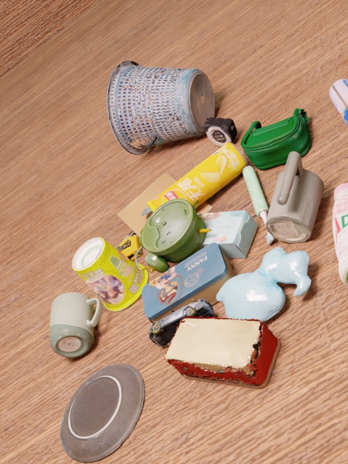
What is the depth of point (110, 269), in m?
1.104
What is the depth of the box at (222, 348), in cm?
90.6
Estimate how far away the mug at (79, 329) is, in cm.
114.2
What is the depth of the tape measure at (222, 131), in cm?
131.2
